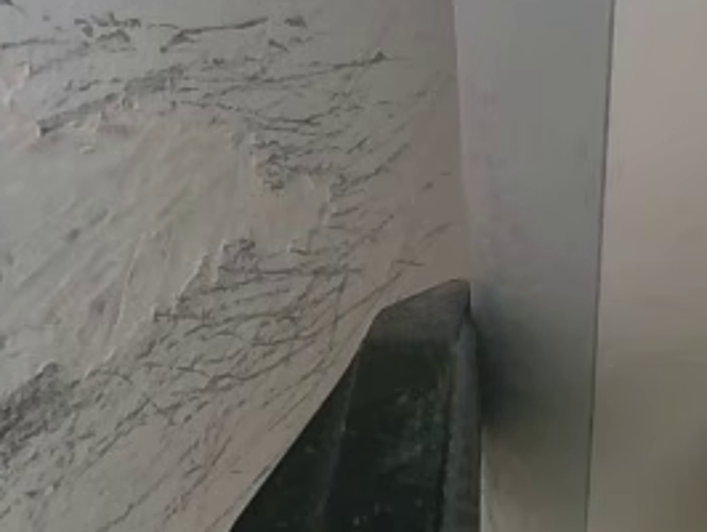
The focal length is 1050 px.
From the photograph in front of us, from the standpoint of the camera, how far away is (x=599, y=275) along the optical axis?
78 mm

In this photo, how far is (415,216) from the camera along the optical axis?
6.88 inches

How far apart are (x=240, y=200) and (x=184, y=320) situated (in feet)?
0.06

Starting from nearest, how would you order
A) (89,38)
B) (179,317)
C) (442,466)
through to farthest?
1. (442,466)
2. (89,38)
3. (179,317)

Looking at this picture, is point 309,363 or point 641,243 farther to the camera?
point 309,363

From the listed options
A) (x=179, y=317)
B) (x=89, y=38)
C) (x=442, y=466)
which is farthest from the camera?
(x=179, y=317)

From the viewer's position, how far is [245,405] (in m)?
0.16

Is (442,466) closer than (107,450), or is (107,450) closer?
(442,466)

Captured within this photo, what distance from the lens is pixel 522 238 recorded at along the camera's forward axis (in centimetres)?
8.0

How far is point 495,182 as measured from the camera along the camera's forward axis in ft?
0.26

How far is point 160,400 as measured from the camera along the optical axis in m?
0.15

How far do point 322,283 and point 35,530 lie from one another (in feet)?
0.17

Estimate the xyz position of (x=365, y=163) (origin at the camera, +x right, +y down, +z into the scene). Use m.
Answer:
(0.002, -0.015, 0.158)

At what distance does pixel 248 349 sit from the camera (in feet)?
0.51

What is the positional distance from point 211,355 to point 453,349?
0.07 m

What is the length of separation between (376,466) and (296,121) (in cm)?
7.8

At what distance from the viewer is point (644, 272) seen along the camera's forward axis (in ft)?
0.25

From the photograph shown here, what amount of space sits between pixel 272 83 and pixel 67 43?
30mm

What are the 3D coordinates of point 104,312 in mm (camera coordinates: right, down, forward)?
(-29, 5, 132)

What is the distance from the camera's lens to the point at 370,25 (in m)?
0.14

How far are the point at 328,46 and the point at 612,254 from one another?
0.07 m

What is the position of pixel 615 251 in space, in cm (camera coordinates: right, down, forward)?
(1.9, -0.1, 7.6)

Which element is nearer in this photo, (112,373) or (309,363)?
(112,373)
